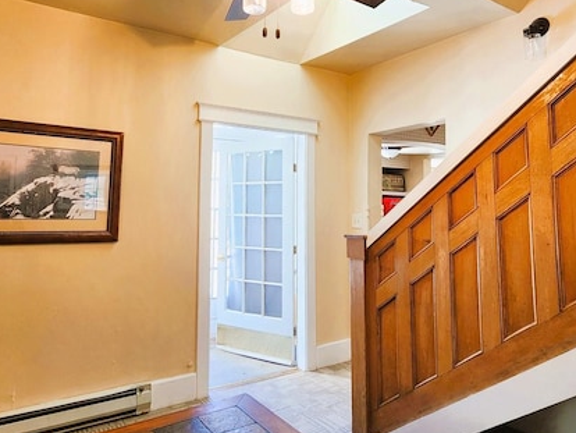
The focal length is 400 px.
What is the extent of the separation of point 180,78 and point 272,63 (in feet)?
2.81

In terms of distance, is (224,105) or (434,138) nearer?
(224,105)

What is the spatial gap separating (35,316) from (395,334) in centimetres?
214

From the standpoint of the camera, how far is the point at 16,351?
2284 millimetres

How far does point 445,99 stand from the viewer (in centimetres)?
308

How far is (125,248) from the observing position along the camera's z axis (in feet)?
8.72

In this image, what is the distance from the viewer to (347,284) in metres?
3.78

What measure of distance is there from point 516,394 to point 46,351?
2.53 meters

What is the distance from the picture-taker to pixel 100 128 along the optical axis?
254 cm

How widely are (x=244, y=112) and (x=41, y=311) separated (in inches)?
79.3

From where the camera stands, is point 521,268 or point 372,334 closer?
point 521,268

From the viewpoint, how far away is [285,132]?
11.4 ft

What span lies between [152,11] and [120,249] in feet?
5.21

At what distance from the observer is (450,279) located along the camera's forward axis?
2.00 m

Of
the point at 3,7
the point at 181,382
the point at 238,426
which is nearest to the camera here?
the point at 238,426

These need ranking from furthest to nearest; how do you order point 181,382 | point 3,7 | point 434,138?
1. point 434,138
2. point 181,382
3. point 3,7

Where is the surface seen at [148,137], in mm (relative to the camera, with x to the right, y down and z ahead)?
(-1001, -565, 2736)

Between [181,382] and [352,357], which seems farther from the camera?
[181,382]

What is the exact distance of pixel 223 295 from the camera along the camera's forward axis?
14.2ft

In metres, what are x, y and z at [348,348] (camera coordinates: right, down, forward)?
(0.55, 1.24, 3.83)

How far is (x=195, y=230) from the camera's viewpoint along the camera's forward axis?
9.66 ft

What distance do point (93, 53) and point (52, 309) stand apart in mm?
1678

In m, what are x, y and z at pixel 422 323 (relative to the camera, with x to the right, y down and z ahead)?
(0.68, 0.55, 2.13)
